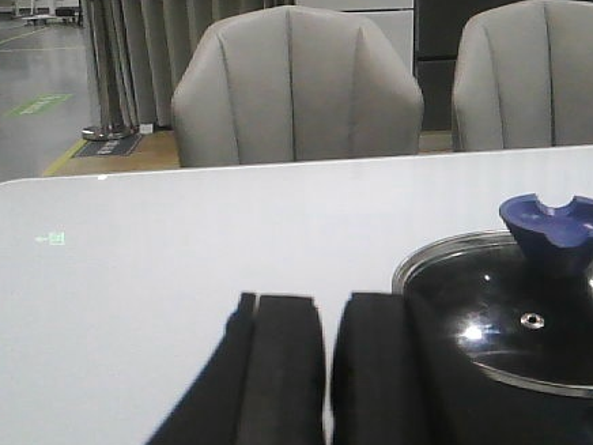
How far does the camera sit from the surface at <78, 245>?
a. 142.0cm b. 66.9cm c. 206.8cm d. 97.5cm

b

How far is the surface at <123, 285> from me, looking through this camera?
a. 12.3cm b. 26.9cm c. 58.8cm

c

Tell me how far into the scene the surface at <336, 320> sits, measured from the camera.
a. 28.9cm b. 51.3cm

b

